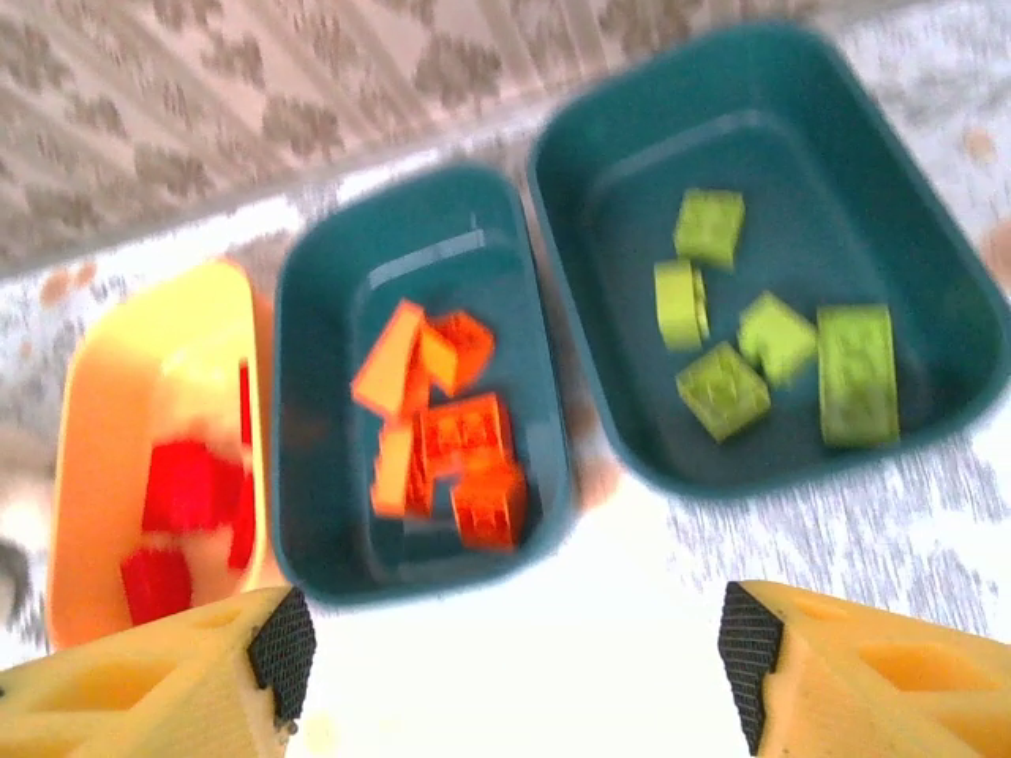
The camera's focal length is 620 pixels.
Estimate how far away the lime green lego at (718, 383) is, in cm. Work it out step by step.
Real size ~ 4.0 cm
Edge pixels: (700, 359), (749, 425)
Size in the image = sqrt((749 - 700)**2 + (425 - 359)**2) = 82 px
Depth = focal length * real size / size in the image = 620 * 4.0 / 82 = 30.2 cm
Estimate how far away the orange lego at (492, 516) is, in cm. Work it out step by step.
Real size ~ 4.2 cm
Edge pixels: (484, 470), (498, 548)
Size in the image = sqrt((498 - 484)**2 + (548 - 470)**2) = 79 px
Depth = focal length * real size / size in the image = 620 * 4.2 / 79 = 33.0 cm
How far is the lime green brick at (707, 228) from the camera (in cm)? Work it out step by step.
Real size ~ 3.9 cm
Edge pixels: (701, 260), (716, 191)
Size in the image = sqrt((716 - 701)**2 + (260 - 191)**2) = 71 px
Depth = focal length * real size / size in the image = 620 * 3.9 / 71 = 34.1 cm
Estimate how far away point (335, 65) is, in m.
0.443
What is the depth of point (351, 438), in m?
0.398
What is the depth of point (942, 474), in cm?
28.0
